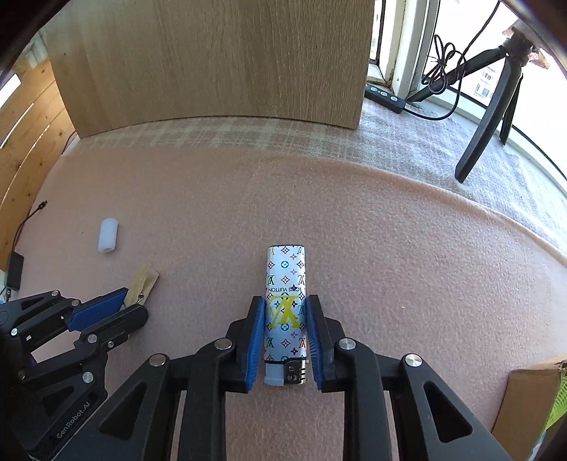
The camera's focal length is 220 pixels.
[INFO] straight-line distance the lighter seen at [285, 305] to the point at [237, 210]: 8.0 cm
[INFO] straight-line distance the point at [127, 143] to the point at [212, 357]: 30.6 cm
[INFO] straight-line distance the point at [305, 357] to the point at [101, 217]: 23.6 cm
[INFO] straight-line distance the point at [444, 157] to the point at [422, 181]: 5.7 cm
[INFO] closer one (the point at [212, 357], the lighter seen at [285, 305]): The point at [212, 357]
